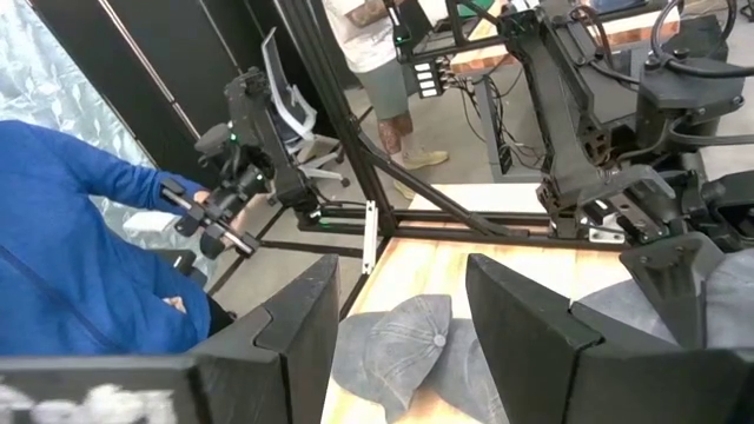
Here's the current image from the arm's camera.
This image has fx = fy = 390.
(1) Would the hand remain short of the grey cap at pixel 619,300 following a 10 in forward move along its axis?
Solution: No
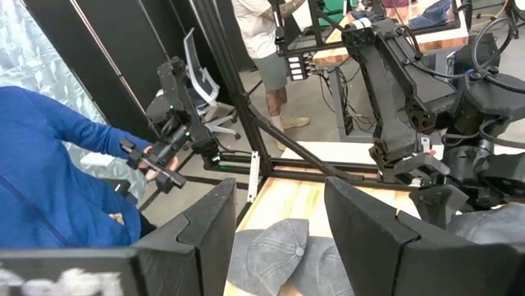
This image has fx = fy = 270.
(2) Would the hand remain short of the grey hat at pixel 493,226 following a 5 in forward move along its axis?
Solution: Yes
